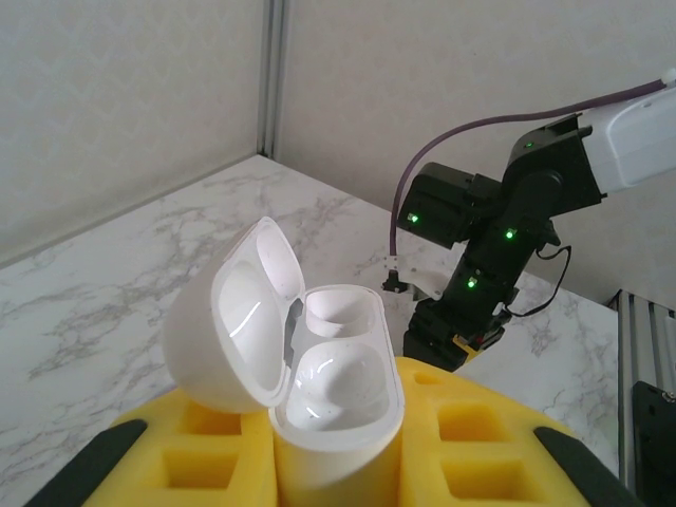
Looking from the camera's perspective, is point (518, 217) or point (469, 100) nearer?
point (518, 217)

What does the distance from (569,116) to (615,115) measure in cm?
4.5

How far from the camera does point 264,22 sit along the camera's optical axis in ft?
2.491

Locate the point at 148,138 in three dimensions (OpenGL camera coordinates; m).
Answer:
(-0.293, 0.179, -0.646)

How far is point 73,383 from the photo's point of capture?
39.9 cm

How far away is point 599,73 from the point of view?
1.873ft

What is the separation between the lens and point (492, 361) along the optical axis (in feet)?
1.684

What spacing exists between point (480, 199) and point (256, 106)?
621mm

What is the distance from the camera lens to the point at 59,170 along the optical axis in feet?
1.782

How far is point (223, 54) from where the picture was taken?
0.707 m

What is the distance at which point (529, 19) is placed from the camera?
583mm

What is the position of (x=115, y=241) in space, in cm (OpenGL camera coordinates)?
(-30.6, 1.6, -57.4)

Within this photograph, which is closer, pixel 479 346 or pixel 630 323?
pixel 479 346

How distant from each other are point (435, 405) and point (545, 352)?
21.62 inches

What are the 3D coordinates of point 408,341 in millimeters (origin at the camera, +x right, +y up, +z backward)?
(75, -91, -426)

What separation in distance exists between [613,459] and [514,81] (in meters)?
0.518

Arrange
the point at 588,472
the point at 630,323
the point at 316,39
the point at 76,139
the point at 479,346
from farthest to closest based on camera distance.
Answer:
the point at 316,39 > the point at 630,323 > the point at 76,139 > the point at 479,346 > the point at 588,472

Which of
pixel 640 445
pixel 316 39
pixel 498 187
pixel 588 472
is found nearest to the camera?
pixel 588 472

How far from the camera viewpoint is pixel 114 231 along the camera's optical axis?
0.590 metres

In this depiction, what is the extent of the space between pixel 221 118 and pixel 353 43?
0.277 m

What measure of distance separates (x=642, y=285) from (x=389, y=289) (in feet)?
1.597

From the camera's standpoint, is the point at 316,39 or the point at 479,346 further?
the point at 316,39

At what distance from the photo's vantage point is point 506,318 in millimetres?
433
